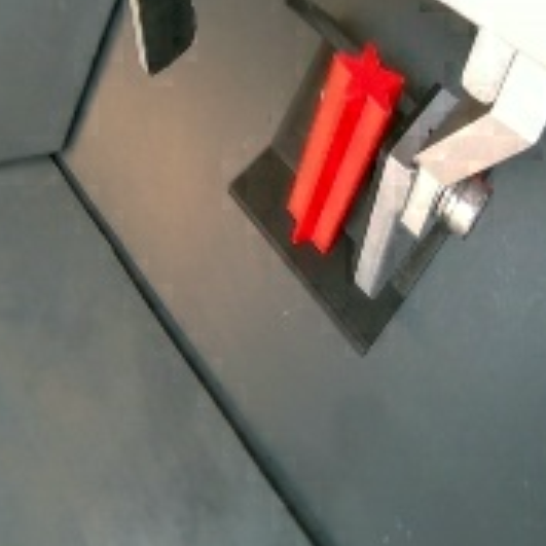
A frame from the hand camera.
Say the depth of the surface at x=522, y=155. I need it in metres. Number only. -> 0.276
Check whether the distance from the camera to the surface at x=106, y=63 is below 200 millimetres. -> no
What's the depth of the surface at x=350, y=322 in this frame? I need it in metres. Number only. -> 0.298
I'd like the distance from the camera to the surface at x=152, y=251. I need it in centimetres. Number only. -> 40.5
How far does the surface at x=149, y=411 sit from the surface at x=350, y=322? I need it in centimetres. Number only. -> 17.4
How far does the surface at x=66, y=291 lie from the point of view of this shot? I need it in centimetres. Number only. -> 40.1
